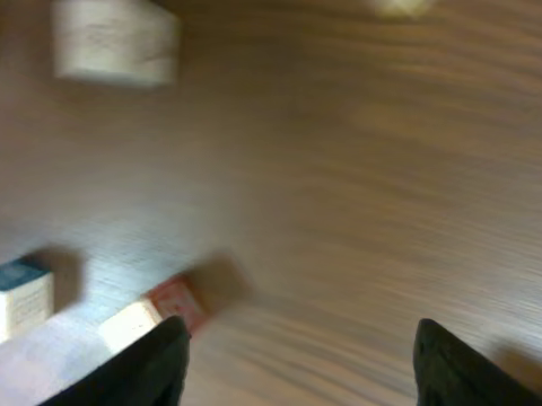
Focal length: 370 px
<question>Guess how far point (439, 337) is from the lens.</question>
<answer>7.7 cm</answer>
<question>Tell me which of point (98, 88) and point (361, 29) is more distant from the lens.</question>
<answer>point (98, 88)</answer>
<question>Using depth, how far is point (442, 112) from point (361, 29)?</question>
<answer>4.8 cm</answer>
